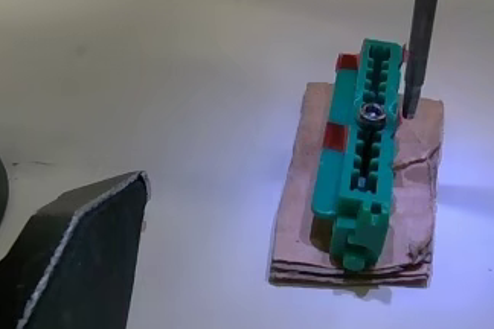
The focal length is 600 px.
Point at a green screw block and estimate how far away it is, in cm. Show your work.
Location: (354, 182)
Edges: (322, 151), (393, 158)
Apparent span = √((393 − 322)² + (158 − 151)²) = 71 px
Actual span ≈ 1.2 cm
Distance from the camera = focal length × actual span ÷ apparent span = 600 × 1.2 ÷ 71 = 10.1 cm
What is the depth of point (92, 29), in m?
0.150
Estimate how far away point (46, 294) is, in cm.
6.3
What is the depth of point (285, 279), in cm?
9.9
